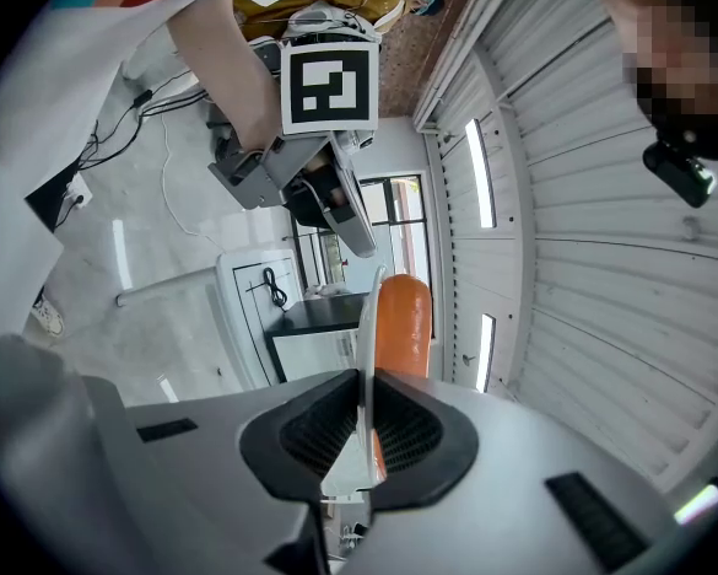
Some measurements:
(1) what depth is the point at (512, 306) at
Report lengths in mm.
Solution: 1750 mm
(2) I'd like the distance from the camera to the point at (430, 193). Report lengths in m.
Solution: 2.959 m
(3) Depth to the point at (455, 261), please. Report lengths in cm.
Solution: 298.0 cm
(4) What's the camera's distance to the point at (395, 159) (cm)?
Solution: 284.0 cm
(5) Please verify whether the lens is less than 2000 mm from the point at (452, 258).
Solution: nope
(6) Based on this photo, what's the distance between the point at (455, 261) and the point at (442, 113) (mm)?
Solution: 2554 mm
